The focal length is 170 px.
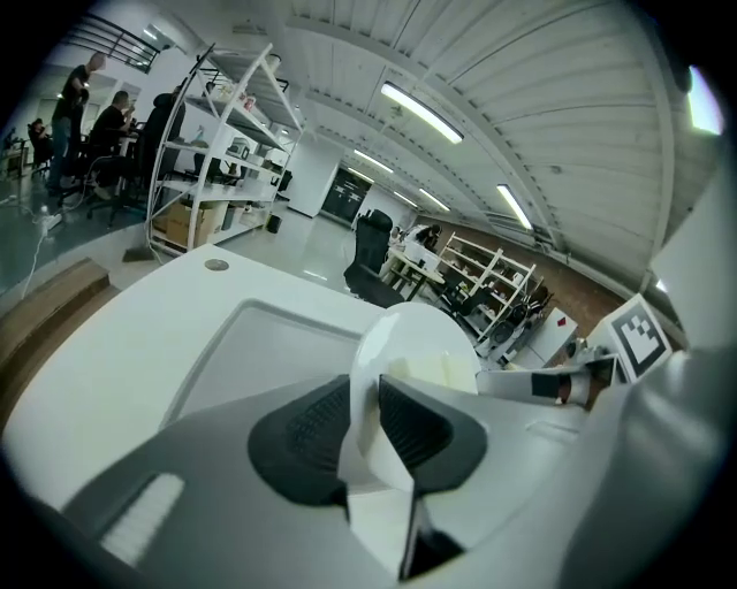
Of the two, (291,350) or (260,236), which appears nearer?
(291,350)

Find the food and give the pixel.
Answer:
[443,372]

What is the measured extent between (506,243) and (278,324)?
4.990 metres

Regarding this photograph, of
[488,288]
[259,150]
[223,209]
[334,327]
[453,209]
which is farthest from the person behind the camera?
[453,209]

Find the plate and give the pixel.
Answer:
(409, 344)

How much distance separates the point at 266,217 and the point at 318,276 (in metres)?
1.441

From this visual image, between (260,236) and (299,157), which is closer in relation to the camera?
(260,236)

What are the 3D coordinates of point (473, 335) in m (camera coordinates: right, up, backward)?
(2.251, -0.898, -3.301)

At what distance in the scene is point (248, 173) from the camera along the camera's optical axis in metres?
2.092

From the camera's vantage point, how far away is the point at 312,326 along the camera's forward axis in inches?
11.62

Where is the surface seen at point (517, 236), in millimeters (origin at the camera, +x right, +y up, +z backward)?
(3443, 1310, -3157)

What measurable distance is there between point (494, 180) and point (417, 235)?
198.3 cm

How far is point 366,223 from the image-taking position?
151.1cm

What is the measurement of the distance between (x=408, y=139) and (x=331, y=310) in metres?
3.910

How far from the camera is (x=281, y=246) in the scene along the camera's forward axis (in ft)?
8.033

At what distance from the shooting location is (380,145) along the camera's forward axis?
137.32 inches

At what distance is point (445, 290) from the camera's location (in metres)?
3.329

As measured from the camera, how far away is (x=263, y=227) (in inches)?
102.16

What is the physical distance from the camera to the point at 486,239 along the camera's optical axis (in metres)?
3.983
